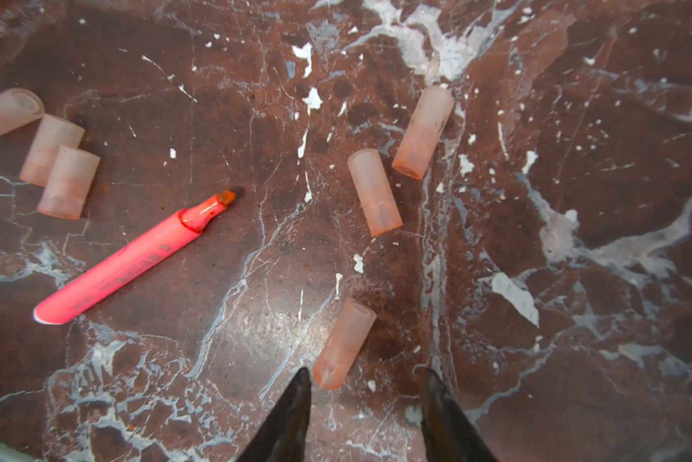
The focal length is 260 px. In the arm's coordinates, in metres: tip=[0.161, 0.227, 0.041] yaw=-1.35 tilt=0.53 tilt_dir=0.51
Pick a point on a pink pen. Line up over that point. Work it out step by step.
Pink pen: pixel (183, 225)
Spot straight below the gripper: (371, 343)
Offset right in the image: about -0.091 m
Offset up in the image: about 0.054 m
Image right, in the arm's axes = (cos(yaw), sin(yaw)) = (cos(-1.35), sin(-1.35)) = (0.219, -0.976)
Image up, in the arm's axes = (-sin(yaw), cos(yaw)) = (0.976, 0.219)
Move = offset right * image right + offset up * image up = -0.091 * (0.219, -0.976) + 0.054 * (0.976, 0.219) = (0.033, 0.101) m
Target = tip + move = (0.161, 0.227) + (0.033, 0.101) = (0.194, 0.328) m
Length of the move = sqrt(0.033^2 + 0.101^2) = 0.106 m
Lined up already (within 0.02 m)? 0.106 >= 0.02, so no
